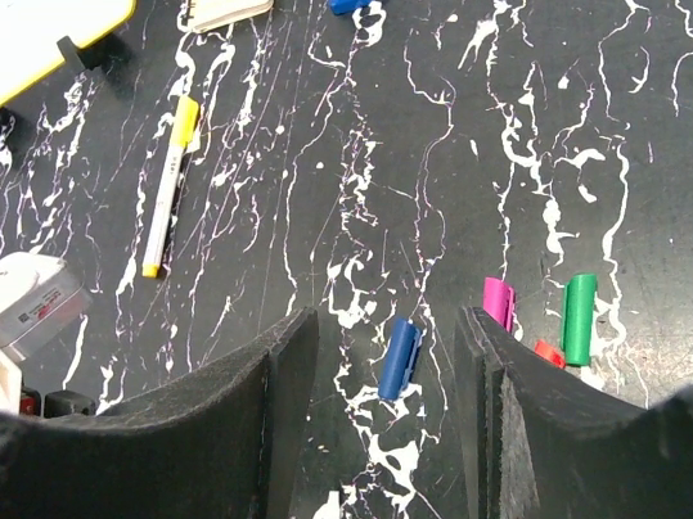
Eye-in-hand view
### Were the yellow cap at pixel (187, 118) swapped with the magenta cap at pixel (498, 299), would the yellow cap at pixel (187, 118) move toward the left side of the frame? Format: JSON
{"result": "no"}

### Sweeping a vertical line from the image's left edge toward its right, would it reach the yellow cap at pixel (187, 118) before the green cap at pixel (581, 319)? Format: JSON
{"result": "yes"}

### If you scatter-plot the objects' pixel coordinates on matplotlib's default y-up axes without inverting them, which of the magenta cap at pixel (498, 299) or the yellow cap at pixel (187, 118) is plotted higher? Format: JSON
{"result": "the magenta cap"}

### After a left-right mirror of this image, would the green cap at pixel (581, 319) sit in the left or right half? Format: JSON
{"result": "left"}

### To focus on the yellow cap at pixel (187, 118) instead of the short blue plastic cap at pixel (399, 356), should a photographer set the lens nearer or farther? Format: JSON
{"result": "farther"}

### A shout from the camera bounces off each object. Which of the magenta cap at pixel (498, 299) or the yellow cap at pixel (187, 118) sends its echo back quicker? Format: JSON
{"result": "the magenta cap"}

